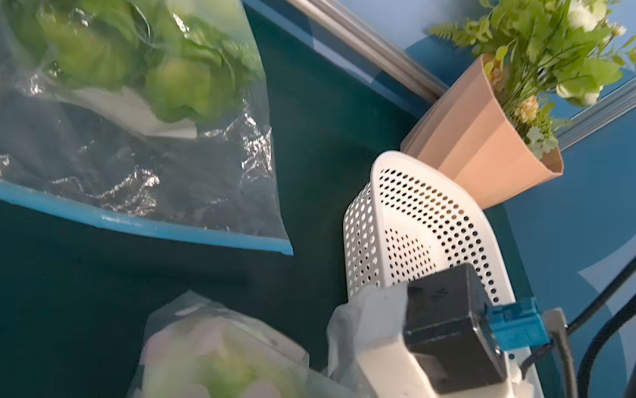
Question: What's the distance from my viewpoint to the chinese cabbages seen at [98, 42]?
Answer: 30.5 centimetres

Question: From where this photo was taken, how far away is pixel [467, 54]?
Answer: 64.6 centimetres

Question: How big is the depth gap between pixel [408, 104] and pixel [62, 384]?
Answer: 43.0 centimetres

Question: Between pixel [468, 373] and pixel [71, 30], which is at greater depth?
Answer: pixel [71, 30]

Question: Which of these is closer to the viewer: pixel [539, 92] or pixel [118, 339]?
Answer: pixel [118, 339]

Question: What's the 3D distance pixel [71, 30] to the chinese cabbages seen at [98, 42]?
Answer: 1.7 centimetres

